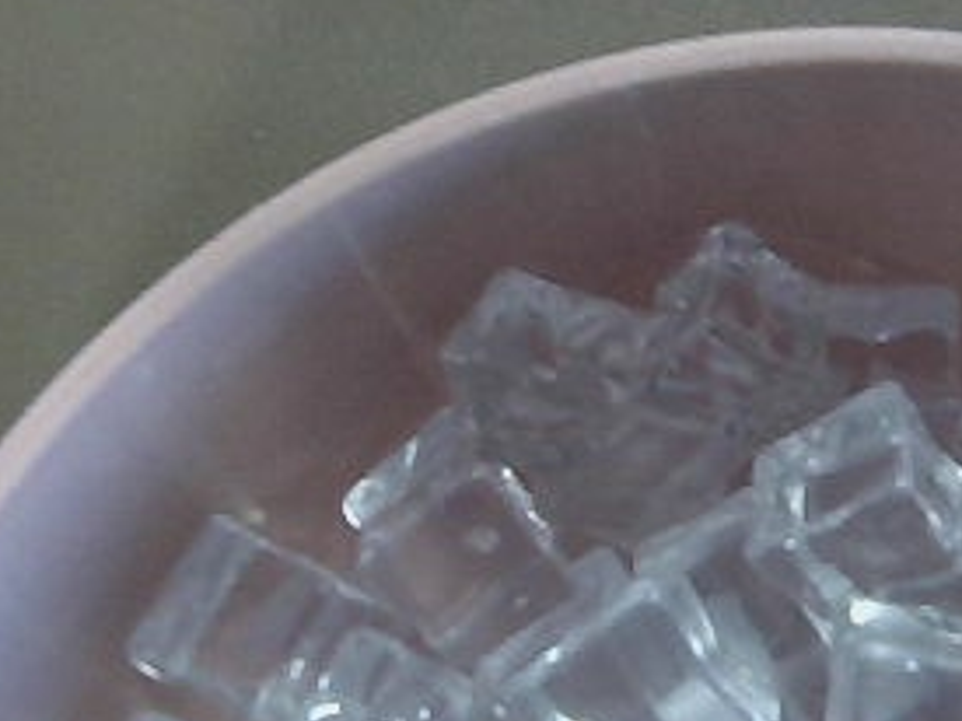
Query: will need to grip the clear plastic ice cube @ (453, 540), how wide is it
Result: approx. 0.8 in
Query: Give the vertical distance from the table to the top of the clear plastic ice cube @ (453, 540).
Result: approx. 1.9 in
